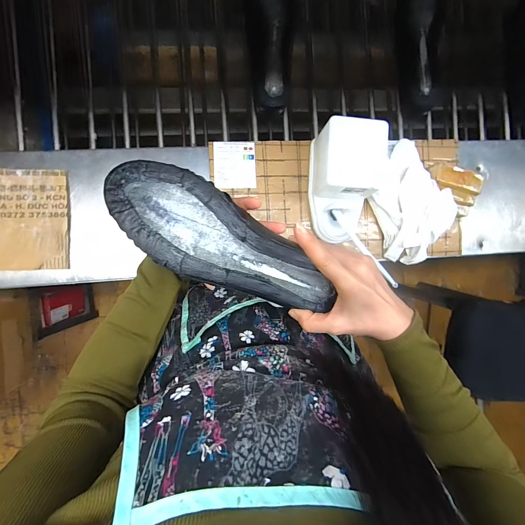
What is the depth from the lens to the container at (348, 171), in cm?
46.9
